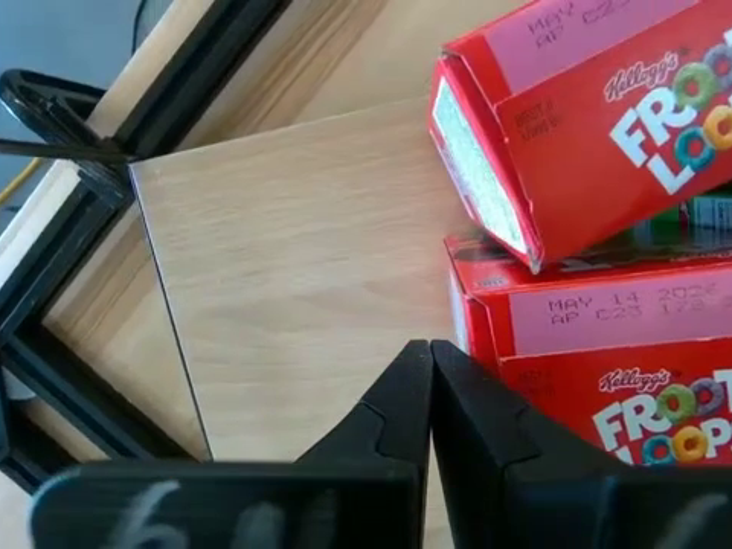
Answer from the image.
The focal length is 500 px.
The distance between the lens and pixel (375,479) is 35 millimetres.
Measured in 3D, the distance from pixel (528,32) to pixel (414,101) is 119 millimetres.
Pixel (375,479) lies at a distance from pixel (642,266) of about 76 millimetres.
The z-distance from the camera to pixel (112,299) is 285 millimetres.
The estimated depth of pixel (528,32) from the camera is 85 millimetres.
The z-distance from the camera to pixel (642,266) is 89 millimetres.
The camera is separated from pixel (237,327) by 227 millimetres.
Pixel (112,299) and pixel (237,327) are 103 millimetres apart.
